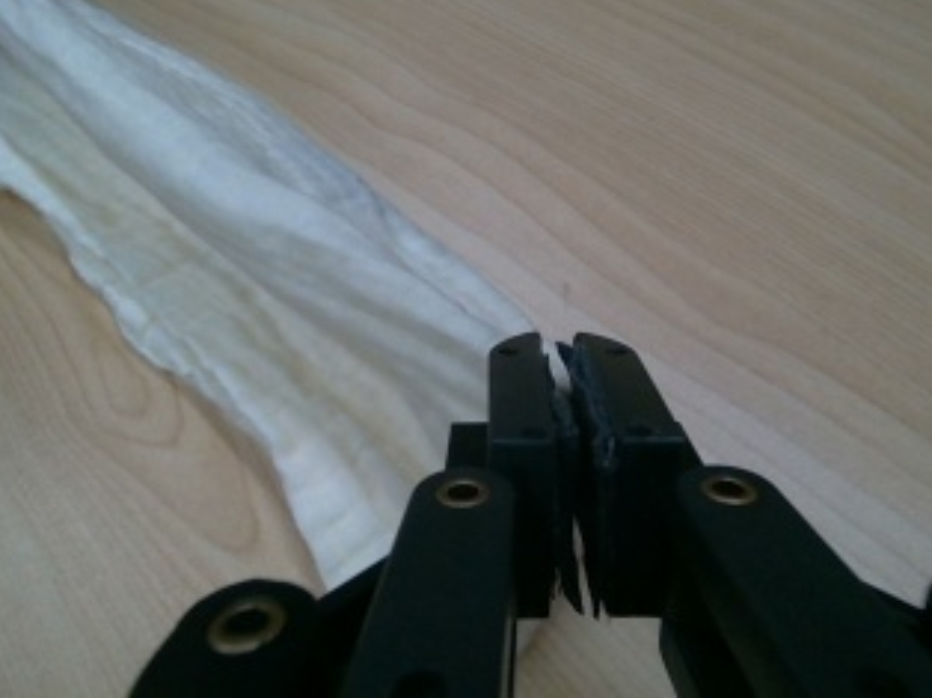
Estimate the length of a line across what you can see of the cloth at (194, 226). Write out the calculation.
Physical span ≈ 8.2 cm
Edges: (110, 308), (298, 127)
Apparent span = √((298 − 110)² + (308 − 127)²) = 261 px
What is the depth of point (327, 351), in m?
0.17
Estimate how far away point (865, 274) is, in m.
0.18
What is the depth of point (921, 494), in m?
0.15
